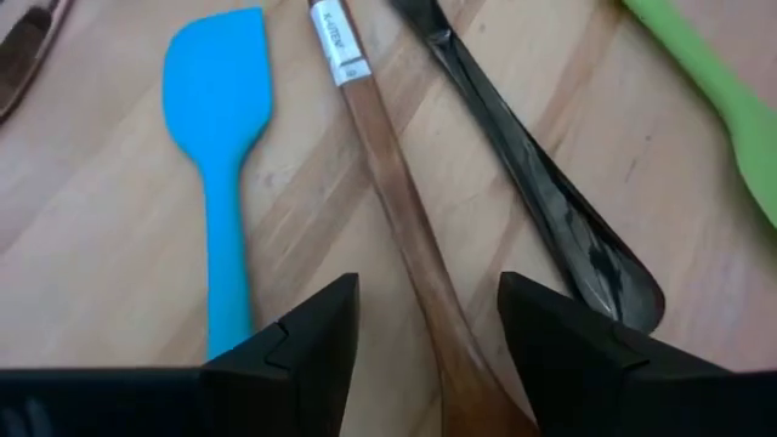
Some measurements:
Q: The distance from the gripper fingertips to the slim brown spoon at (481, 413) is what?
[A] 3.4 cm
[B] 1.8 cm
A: [A]
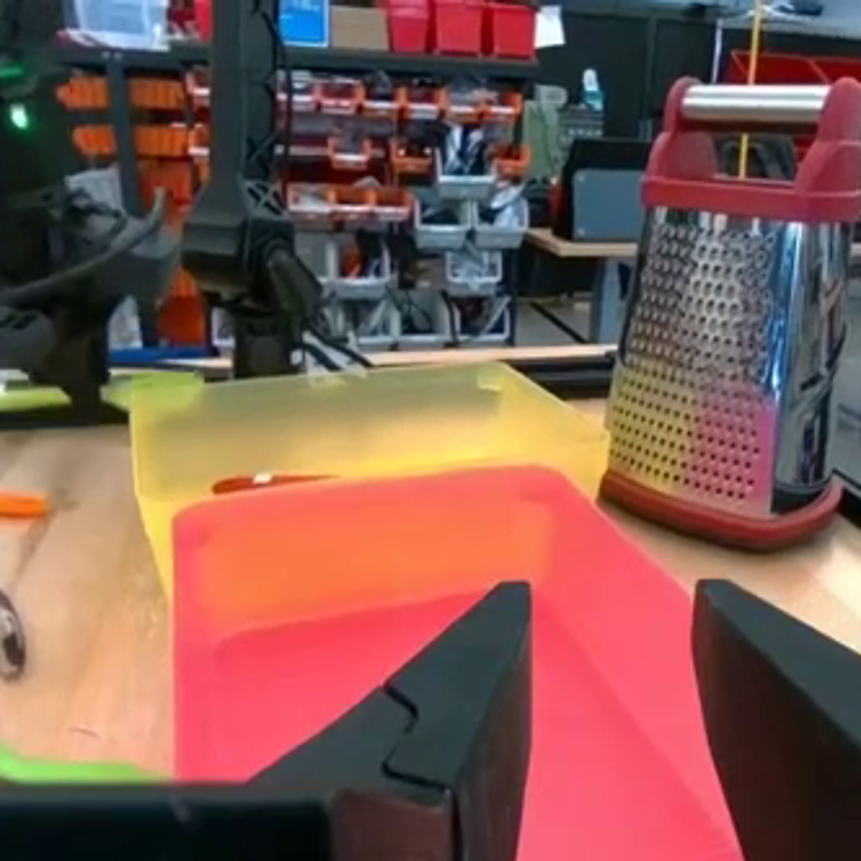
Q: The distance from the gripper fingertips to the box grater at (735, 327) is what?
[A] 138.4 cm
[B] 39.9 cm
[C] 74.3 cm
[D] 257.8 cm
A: [B]
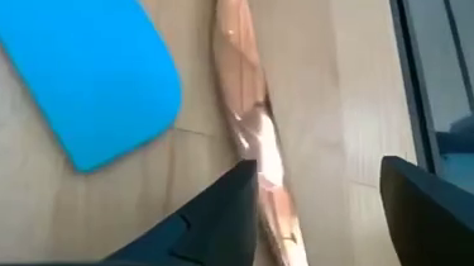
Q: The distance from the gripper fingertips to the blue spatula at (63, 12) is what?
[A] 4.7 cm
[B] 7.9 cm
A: [B]
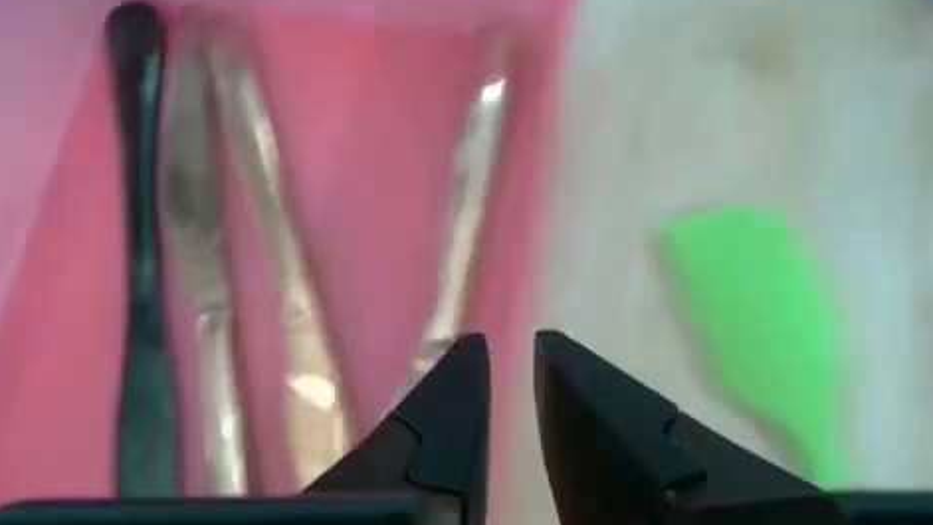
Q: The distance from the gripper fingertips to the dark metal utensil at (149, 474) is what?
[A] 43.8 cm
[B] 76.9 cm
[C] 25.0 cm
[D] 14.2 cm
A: [D]
